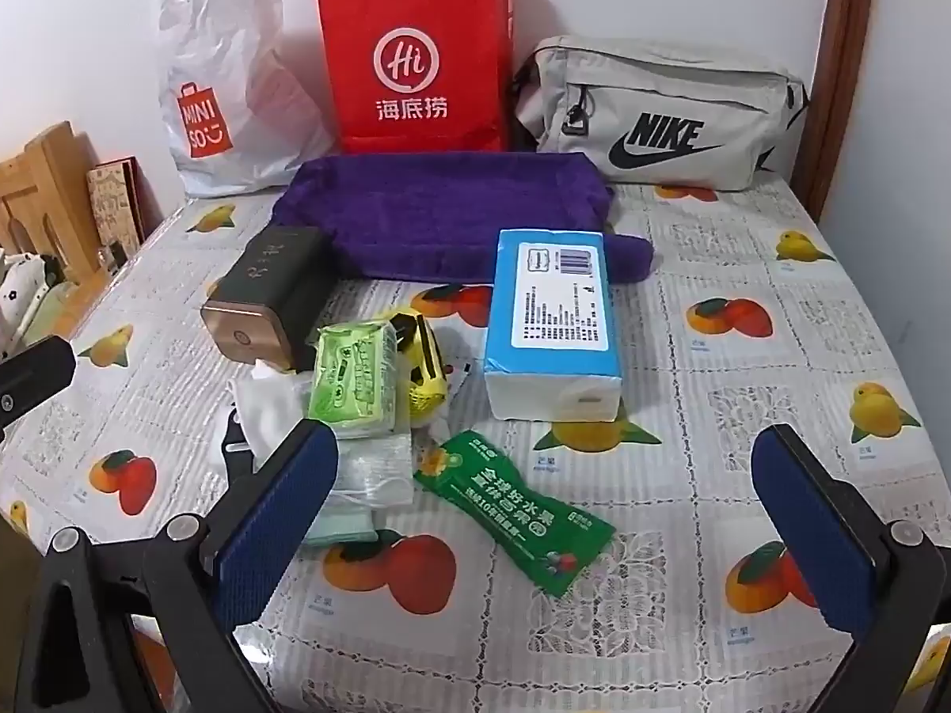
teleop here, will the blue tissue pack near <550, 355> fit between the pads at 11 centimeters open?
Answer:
Yes
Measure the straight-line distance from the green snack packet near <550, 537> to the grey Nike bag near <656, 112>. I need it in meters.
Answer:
About 0.480 meters.
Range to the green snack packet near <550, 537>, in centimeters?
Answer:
26.2 centimeters from the camera.
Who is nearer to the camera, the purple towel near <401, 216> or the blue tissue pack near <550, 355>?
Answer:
Going with the blue tissue pack.
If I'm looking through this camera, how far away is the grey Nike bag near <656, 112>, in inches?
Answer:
21.8 inches from the camera.
